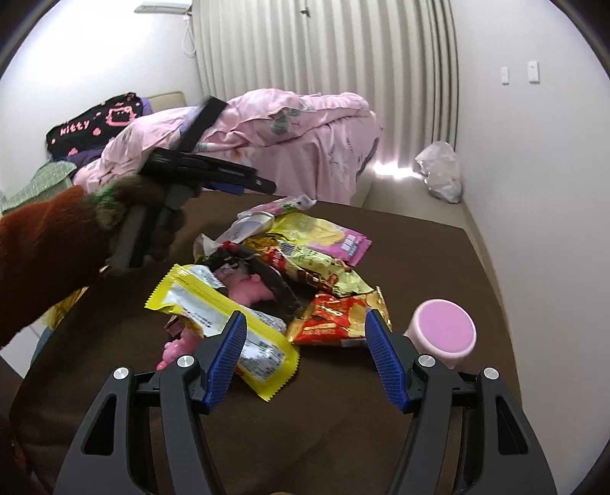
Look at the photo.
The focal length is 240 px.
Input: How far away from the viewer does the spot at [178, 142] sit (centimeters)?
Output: Approx. 19.8cm.
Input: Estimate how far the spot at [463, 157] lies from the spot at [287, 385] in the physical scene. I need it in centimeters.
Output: Approx. 197.4cm.
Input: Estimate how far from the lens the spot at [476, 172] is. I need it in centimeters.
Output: Approx. 116.3cm.
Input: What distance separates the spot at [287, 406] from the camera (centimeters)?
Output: Approx. 15.0cm.
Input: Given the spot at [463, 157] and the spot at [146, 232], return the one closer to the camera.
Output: The spot at [146, 232].
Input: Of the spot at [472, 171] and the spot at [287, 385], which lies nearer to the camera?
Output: The spot at [287, 385].
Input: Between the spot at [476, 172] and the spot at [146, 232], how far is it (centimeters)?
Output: Approx. 167.6cm.
